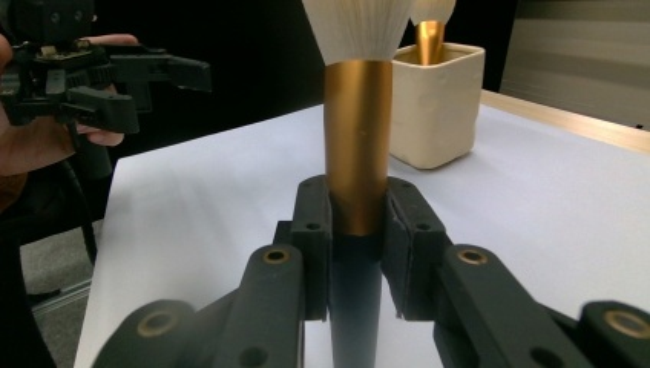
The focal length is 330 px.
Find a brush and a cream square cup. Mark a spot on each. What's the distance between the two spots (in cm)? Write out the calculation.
Brush: pixel (430, 19), depth ≈ 33.7 cm
Cream square cup: pixel (436, 89), depth ≈ 29.5 cm
Gap in the image plane ≈ 8.4 cm
Depth gap = 33.7 - 29.5 = 4.2 cm
Straight-line distance = √(gap in the image plane² + depth gap²) = √(8.4² + 4.2²) = 9.4 cm
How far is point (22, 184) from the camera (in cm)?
31.0
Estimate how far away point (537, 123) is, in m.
0.400
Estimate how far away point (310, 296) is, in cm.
6.9
